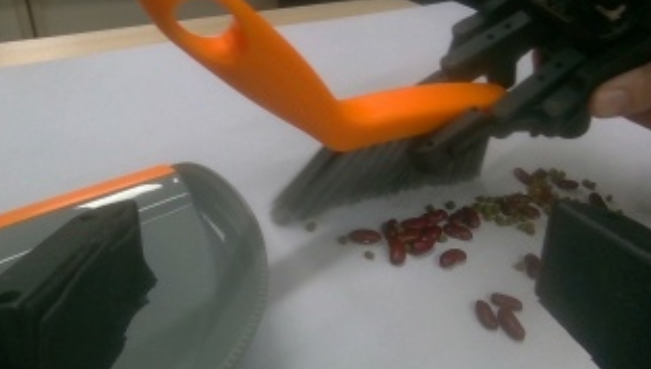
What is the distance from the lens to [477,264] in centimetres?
24.1

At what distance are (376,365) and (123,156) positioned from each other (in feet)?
0.606

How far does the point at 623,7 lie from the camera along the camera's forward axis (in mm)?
209

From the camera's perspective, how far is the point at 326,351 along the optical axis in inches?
7.27

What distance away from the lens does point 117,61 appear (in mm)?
357

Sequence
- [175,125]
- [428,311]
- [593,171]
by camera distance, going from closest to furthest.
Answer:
[428,311] → [175,125] → [593,171]

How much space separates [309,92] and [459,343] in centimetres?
12.6

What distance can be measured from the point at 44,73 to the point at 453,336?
33.0 cm

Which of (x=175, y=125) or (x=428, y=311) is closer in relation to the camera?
(x=428, y=311)

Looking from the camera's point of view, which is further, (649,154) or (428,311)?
(649,154)

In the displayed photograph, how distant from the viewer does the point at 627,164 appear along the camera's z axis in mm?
358

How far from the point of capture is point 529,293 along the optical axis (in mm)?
230

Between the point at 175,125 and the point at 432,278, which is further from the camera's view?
the point at 175,125

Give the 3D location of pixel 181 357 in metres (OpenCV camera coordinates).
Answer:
(-0.056, 0.067, 0.169)

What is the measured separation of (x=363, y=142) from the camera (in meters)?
0.208

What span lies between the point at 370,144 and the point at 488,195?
0.115 m

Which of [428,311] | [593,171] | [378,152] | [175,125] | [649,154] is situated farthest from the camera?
[649,154]

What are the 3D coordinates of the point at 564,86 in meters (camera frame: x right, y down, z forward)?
(0.110, -0.045, 0.215)

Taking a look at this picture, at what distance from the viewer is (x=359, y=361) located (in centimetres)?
18.4

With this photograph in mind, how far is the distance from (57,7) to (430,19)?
3.937 ft

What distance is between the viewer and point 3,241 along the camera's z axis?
191mm

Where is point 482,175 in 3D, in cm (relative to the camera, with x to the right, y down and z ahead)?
(10.5, -0.6, 31.2)

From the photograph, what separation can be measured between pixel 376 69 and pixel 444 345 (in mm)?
296
